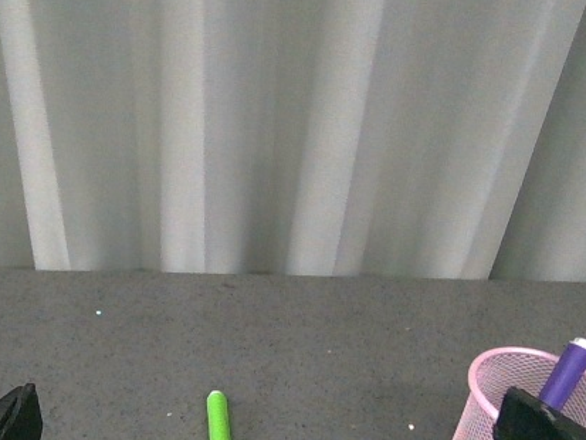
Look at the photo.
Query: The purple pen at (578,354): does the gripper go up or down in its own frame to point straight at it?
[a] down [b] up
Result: [a]
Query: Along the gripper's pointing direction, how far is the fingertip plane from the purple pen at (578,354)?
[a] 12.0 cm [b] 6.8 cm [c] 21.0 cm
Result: [c]
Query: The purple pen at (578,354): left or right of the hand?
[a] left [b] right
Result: [b]
